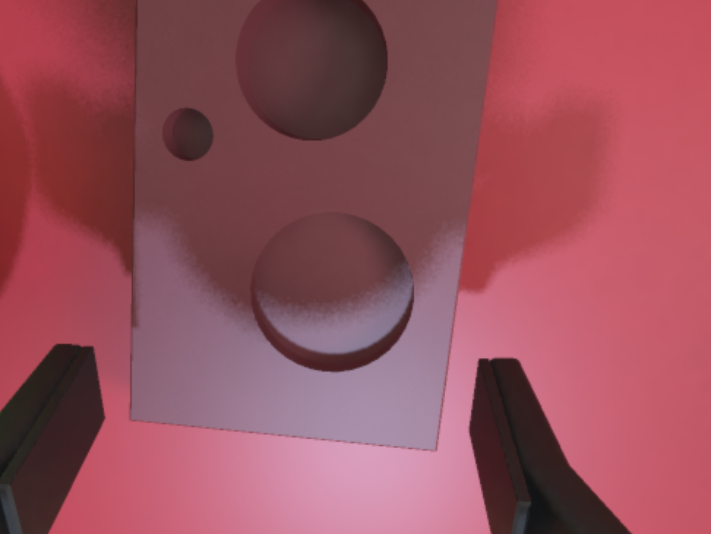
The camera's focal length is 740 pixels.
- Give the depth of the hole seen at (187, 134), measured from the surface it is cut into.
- 8mm
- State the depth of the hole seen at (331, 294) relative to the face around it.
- 5mm
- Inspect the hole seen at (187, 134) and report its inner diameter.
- 10mm
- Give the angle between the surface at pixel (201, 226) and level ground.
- 0 degrees
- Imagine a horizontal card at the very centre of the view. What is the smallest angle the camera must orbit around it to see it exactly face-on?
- 11 degrees
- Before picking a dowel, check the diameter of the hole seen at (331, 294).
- 34mm
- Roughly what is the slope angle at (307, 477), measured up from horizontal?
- 0 degrees
